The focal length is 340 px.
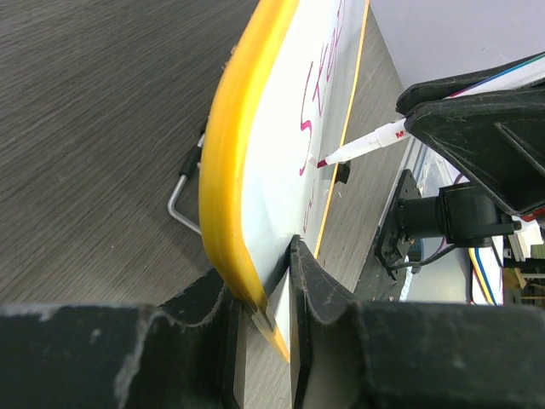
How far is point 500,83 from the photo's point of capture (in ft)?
0.46

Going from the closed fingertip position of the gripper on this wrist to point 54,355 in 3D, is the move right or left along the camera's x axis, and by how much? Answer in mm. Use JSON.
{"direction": "left", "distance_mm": 17}

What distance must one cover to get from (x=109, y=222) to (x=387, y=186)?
1.392 ft

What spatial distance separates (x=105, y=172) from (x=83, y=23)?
96 millimetres

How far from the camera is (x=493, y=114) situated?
138mm

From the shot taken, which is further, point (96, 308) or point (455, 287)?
point (455, 287)

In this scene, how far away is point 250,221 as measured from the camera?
89 mm

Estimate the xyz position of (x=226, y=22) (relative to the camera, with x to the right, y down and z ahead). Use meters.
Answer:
(-0.043, -0.169, 0.304)

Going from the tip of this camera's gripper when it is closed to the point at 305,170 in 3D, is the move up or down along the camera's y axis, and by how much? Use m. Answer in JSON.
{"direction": "up", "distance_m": 0.035}

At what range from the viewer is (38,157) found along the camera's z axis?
0.603ft

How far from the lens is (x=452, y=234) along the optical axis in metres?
0.45

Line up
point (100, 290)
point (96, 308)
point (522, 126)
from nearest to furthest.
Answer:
1. point (96, 308)
2. point (522, 126)
3. point (100, 290)

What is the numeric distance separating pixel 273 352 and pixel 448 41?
0.61 meters

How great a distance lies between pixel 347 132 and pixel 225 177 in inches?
16.06

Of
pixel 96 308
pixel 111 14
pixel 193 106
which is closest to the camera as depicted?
pixel 96 308

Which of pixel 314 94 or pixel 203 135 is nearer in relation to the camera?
pixel 314 94

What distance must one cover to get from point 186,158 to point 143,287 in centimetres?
9.8

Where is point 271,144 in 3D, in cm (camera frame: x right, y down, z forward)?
(-0.1, -1.8, 9.7)

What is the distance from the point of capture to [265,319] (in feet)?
0.38

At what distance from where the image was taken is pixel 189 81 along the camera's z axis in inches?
10.48

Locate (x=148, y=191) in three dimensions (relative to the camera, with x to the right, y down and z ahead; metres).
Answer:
(-0.086, -0.010, 0.229)

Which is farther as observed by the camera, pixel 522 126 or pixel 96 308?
pixel 522 126

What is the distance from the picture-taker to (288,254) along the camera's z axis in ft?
0.47

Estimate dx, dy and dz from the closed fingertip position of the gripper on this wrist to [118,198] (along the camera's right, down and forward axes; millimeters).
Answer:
(-96, -24, 64)

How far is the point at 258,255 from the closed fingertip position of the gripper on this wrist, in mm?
51

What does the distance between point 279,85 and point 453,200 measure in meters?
0.43

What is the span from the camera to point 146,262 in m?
0.22
